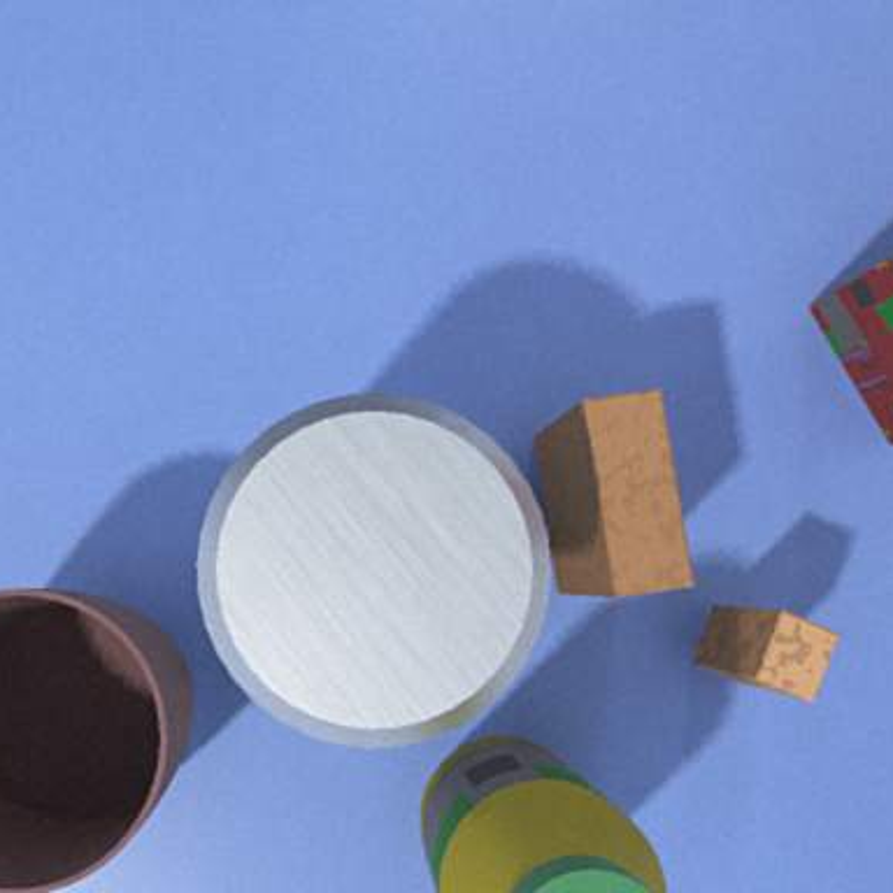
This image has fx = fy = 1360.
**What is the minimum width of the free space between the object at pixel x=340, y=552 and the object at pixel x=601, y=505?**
around 1.8cm

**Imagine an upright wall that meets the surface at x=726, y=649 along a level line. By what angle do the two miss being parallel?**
around 0°

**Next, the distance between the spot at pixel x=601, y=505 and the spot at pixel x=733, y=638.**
around 7.1cm

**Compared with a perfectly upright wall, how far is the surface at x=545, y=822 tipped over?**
around 19°

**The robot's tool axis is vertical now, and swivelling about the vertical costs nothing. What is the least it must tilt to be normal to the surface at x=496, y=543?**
around 0°

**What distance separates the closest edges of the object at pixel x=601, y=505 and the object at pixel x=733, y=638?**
around 2.5cm

